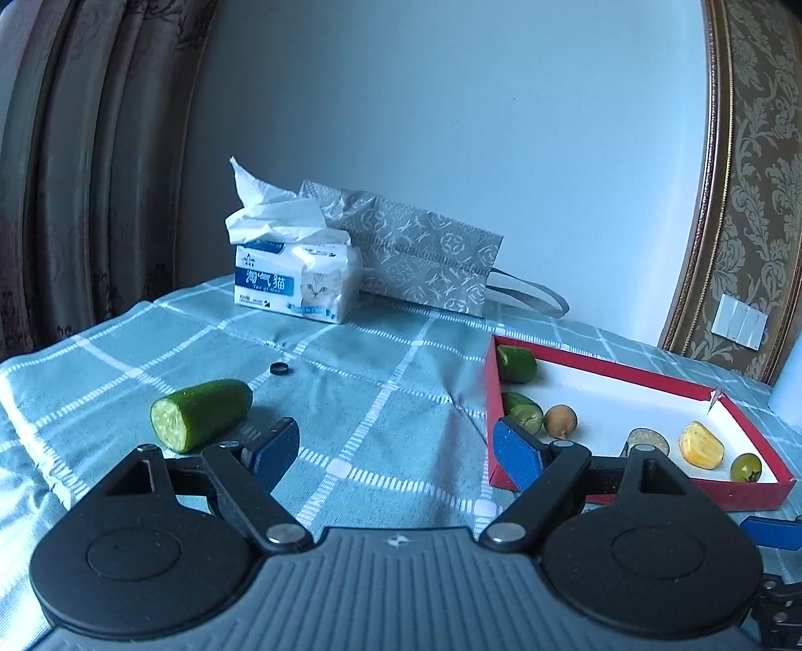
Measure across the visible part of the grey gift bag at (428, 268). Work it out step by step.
Actual size ≈ 12.1 cm
Opposite edges: (418, 303), (444, 216)
Apparent size = sqrt((444 - 418)^2 + (303 - 216)^2) = 91 px
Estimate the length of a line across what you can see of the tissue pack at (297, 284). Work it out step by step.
Actual size ≈ 7.9 cm
Opposite edges: (296, 315), (299, 243)
Apparent size = sqrt((299 - 296)^2 + (315 - 243)^2) = 72 px
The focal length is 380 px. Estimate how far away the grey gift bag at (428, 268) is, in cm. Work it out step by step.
Distance from the camera = focal length * actual size / apparent size = 380 * 12.1 / 91 = 50.5 cm
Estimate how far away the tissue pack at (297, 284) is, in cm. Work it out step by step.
Distance from the camera = focal length * actual size / apparent size = 380 * 7.9 / 72 = 41.7 cm
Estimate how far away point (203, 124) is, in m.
0.802
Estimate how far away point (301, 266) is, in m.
0.381
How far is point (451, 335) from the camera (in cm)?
43.6
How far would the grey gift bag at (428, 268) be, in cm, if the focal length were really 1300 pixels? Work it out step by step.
Distance from the camera = focal length * actual size / apparent size = 1300 * 12.1 / 91 = 172.9 cm
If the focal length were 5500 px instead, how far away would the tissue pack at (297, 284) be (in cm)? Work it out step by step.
Distance from the camera = focal length * actual size / apparent size = 5500 * 7.9 / 72 = 603.5 cm
